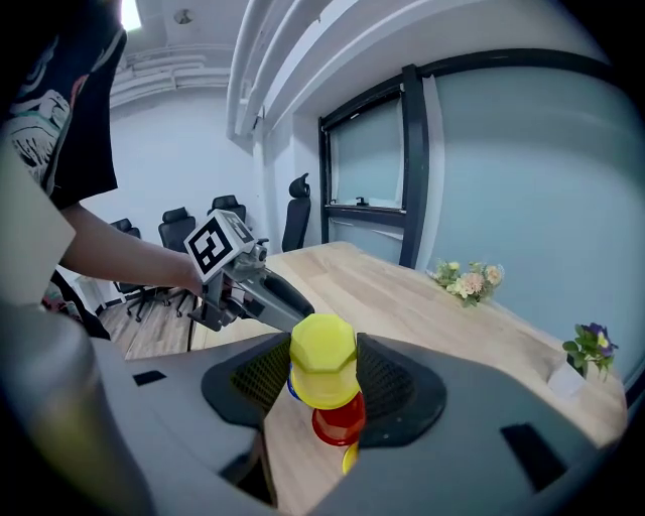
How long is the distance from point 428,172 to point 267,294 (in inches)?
36.82

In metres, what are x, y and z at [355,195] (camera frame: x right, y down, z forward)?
(0.259, -0.524, 1.177)

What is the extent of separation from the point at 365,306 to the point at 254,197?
85.89 inches

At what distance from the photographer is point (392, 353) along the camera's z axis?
75 millimetres

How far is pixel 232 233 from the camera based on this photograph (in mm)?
159

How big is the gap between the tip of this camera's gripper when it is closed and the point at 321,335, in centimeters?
0.9

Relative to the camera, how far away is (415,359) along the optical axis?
6.3cm

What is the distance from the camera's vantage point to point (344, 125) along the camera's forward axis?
1026 mm

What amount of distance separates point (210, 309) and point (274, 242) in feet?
6.21

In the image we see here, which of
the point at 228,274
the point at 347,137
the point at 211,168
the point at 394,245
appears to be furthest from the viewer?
the point at 211,168

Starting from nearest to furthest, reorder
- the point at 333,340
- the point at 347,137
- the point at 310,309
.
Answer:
the point at 333,340
the point at 310,309
the point at 347,137

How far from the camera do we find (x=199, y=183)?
1551 mm

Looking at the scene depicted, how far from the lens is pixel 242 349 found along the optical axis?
76 mm

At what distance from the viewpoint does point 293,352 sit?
0.337ft

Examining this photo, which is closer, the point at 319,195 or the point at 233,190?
the point at 319,195

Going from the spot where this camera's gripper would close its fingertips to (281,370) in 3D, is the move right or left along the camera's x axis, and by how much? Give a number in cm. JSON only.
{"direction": "left", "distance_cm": 2.3}

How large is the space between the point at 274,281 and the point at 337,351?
0.534ft

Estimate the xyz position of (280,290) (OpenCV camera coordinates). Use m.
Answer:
(-0.070, 0.052, 0.239)

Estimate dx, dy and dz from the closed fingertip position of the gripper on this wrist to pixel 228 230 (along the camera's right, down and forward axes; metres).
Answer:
(-0.101, -0.085, 0.047)

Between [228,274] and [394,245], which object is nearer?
[228,274]

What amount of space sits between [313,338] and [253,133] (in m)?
2.25

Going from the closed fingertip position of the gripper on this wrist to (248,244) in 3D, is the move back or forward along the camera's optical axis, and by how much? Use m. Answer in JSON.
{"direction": "forward", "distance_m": 0.077}

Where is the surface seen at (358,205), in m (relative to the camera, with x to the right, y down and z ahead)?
(0.269, -0.419, 1.129)

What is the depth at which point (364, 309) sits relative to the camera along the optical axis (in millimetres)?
358

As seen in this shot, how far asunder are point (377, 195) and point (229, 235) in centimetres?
106.5

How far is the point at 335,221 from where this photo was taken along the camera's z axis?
4.720 feet
